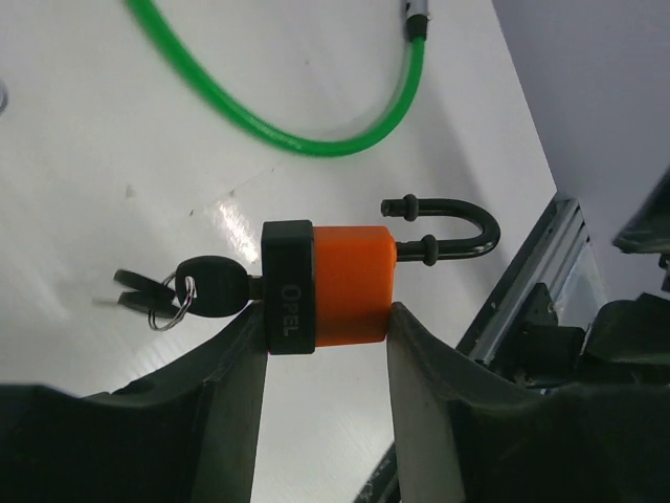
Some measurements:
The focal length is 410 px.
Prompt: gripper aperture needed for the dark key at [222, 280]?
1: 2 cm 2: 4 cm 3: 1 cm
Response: 1

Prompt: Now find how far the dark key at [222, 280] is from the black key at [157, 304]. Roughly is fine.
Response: 3 cm.

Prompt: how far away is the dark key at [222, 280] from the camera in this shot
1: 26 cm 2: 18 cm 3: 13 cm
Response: 3

